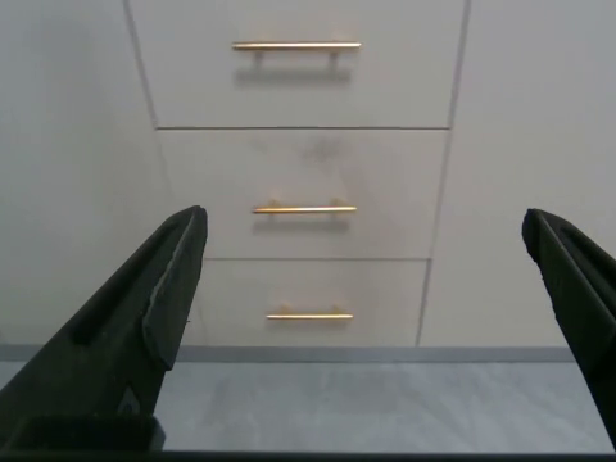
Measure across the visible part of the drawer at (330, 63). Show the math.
True size ~ 40.6 cm
Opposite edges: (144, 63), (454, 63)
Apparent size = 454 - 144 = 310 px
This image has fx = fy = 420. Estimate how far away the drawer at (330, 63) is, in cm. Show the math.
Depth = focal length * true size / apparent size = 420 * 40.6 / 310 = 55.0 cm
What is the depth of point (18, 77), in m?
0.552
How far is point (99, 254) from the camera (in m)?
0.730
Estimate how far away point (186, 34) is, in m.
0.522
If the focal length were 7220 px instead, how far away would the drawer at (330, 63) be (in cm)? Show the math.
Depth = focal length * true size / apparent size = 7220 * 40.6 / 310 = 945.6 cm
